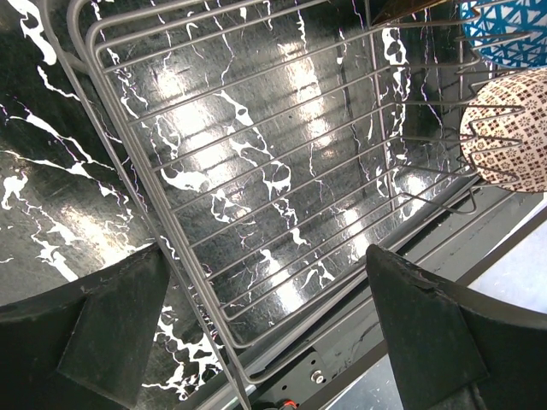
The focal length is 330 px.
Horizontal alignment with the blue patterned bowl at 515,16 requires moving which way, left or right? right
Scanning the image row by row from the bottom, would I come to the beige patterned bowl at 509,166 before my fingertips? no
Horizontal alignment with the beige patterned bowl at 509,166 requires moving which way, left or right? right
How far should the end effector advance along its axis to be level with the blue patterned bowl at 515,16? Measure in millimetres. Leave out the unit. 240
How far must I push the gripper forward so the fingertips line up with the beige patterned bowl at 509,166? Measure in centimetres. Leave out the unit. 17.5
